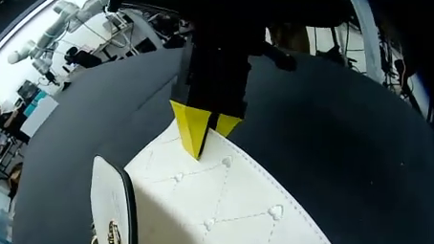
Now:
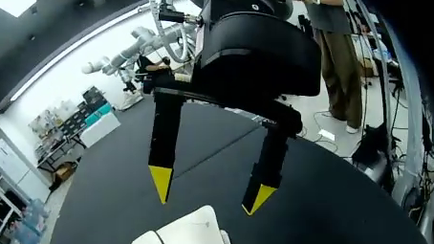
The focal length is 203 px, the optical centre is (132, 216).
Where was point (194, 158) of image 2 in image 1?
[143, 97]
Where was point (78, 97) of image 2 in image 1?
[14, 95]
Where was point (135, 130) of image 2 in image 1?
[74, 103]
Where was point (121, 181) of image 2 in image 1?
[68, 150]
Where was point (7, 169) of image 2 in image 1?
out of view
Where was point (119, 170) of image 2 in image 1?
[65, 141]
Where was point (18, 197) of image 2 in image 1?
out of view
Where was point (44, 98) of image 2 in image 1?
out of view
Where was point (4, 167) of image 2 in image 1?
out of view
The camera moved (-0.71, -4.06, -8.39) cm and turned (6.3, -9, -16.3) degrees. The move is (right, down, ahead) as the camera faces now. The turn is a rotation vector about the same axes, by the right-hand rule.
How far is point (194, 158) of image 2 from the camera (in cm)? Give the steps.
Match in image 1: (143, 97)
Lens distortion: too large to triangulate
Depth: about 46.1 cm
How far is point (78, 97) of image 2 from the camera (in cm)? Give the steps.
Match in image 1: (14, 95)
Lens distortion: too large to triangulate
Depth: about 437.8 cm
